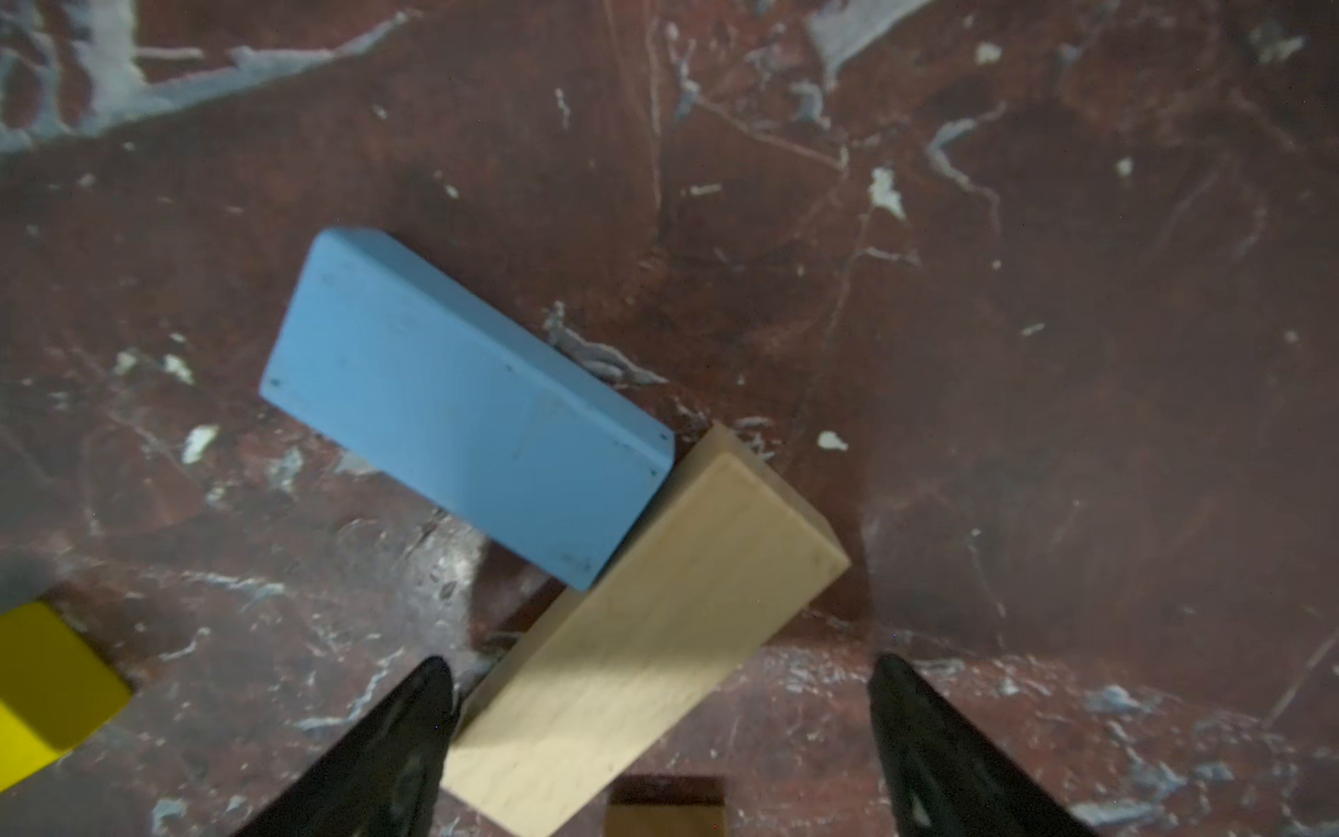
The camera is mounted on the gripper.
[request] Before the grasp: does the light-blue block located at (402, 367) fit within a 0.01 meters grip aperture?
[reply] nope
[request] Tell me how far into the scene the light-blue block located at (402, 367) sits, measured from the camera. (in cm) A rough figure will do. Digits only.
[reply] 7
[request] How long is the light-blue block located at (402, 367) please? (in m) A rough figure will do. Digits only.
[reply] 0.06
